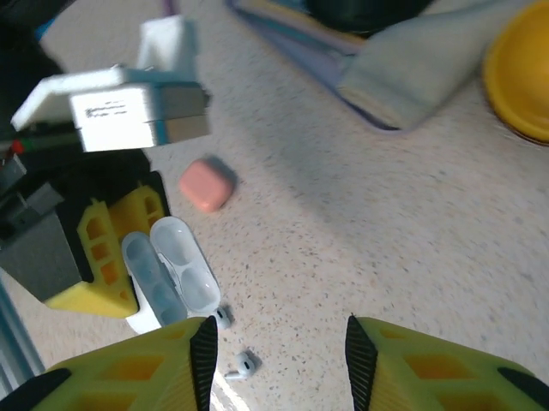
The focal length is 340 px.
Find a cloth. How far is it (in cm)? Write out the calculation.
Position in the image: (407, 70)
Opposite edges: (408, 21), (467, 77)
Span in pixels = √((467 − 408)² + (77 − 21)²) = 81 px
True span ≈ 7.5 cm
Depth = focal length × true span / span in pixels = 340 × 7.5 / 81 = 31.5 cm
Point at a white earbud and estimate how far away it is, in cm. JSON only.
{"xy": [244, 364], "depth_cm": 31.0}
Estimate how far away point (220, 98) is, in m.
0.402
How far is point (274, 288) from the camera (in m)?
0.329
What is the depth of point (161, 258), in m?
0.184
